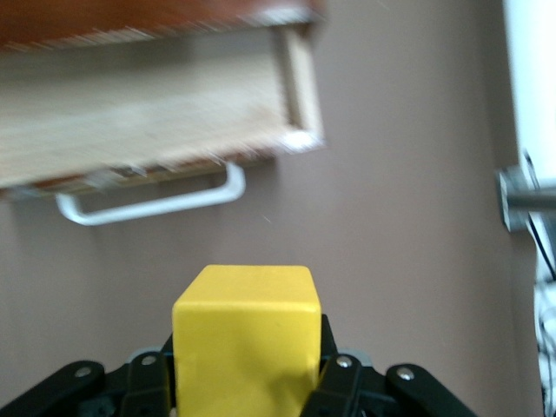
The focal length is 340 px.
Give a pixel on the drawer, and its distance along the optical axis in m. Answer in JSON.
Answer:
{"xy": [147, 113], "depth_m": 0.339}

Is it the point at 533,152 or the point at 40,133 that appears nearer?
the point at 40,133

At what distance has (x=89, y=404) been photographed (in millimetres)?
100

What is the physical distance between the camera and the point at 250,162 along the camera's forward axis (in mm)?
476

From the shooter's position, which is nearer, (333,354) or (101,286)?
(333,354)

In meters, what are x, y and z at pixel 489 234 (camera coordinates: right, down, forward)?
(0.333, 0.040, 0.531)

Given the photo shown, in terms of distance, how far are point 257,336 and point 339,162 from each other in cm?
40.5

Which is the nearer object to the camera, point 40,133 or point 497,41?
point 40,133

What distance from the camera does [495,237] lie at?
533mm

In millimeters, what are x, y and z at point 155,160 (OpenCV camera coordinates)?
(-110, -44, 295)

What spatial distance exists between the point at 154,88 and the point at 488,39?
1.644ft

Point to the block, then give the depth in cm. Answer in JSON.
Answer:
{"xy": [245, 343], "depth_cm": 11.6}

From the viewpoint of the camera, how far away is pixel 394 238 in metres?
0.51

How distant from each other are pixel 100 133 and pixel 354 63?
35.5 cm

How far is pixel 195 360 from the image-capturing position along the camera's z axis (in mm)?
116

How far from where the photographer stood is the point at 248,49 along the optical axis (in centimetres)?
34.8

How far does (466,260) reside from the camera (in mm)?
528

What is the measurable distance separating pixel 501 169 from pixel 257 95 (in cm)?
41.5

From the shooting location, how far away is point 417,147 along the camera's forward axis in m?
0.51
